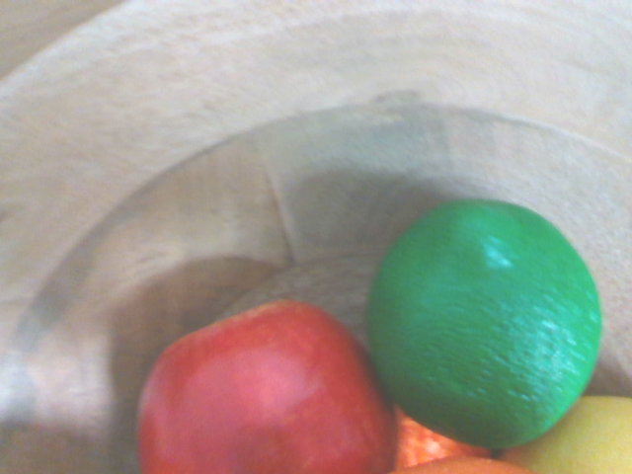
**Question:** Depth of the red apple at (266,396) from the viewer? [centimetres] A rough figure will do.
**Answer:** It's 16 cm away.

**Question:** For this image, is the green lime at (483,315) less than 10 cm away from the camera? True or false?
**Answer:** false

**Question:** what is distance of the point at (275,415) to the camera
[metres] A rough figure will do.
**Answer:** Around 0.16 m.

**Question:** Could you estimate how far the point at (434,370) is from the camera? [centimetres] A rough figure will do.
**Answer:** It's about 16 cm away.

